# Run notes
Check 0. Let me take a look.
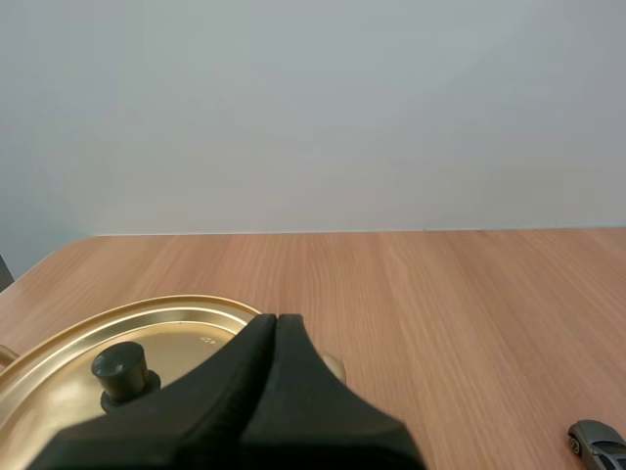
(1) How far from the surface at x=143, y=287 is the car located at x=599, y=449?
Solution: Roughly 39.9 centimetres.
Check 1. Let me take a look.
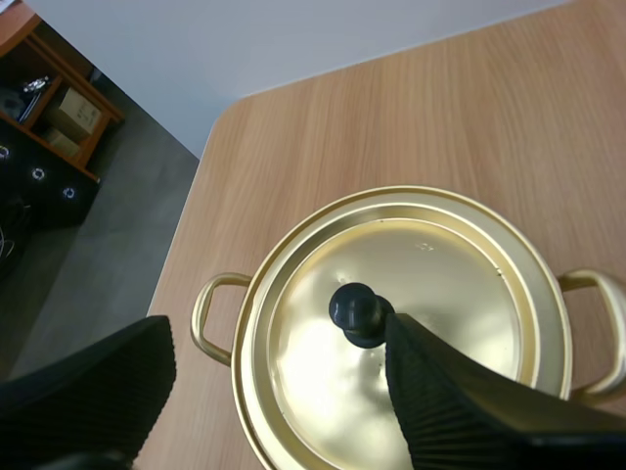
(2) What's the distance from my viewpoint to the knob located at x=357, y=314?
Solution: Roughly 16.3 centimetres.
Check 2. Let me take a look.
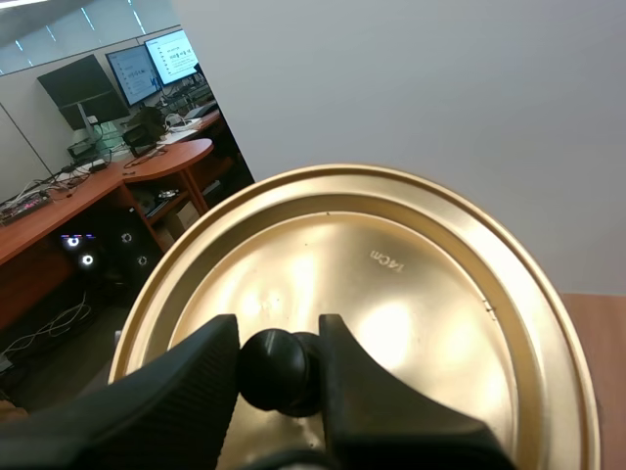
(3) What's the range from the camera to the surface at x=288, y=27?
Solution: I'd estimate 46.9 centimetres.
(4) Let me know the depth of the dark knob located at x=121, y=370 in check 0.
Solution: Approximately 16.8 centimetres.
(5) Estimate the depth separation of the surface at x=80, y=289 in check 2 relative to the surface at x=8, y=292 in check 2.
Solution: The surface at x=80, y=289 in check 2 is 50.8 centimetres farther back.
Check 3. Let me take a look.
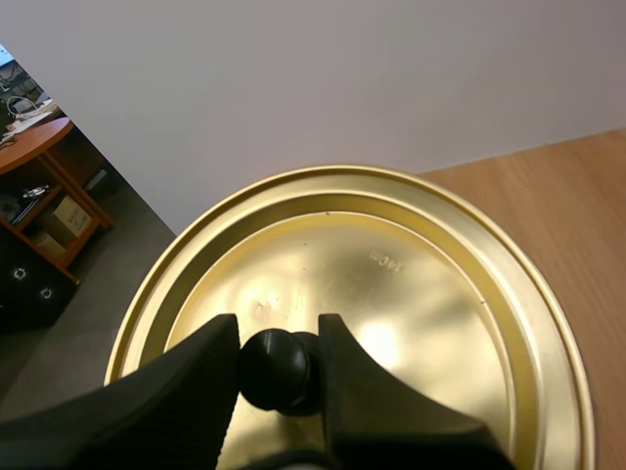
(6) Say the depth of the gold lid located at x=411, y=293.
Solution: Looks like 14.5 centimetres.
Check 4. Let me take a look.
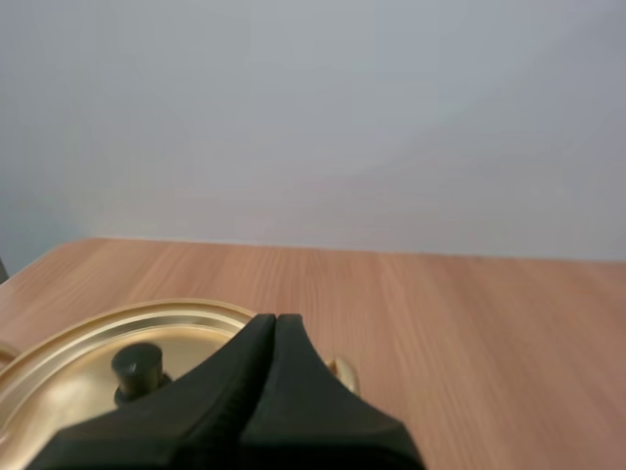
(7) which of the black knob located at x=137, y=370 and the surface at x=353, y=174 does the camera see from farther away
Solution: It would be the surface at x=353, y=174.
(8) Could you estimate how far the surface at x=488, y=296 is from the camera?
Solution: It's 41.6 centimetres away.
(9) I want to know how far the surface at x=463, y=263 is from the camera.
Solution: Looks like 48.1 centimetres.
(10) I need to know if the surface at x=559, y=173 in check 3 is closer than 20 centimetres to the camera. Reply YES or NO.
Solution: NO
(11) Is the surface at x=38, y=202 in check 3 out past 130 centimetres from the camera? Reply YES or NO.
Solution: YES
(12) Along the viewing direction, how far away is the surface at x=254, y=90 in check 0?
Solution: I'd estimate 41.7 centimetres.
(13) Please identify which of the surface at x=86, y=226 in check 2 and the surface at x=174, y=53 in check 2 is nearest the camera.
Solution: The surface at x=86, y=226 in check 2, I think.
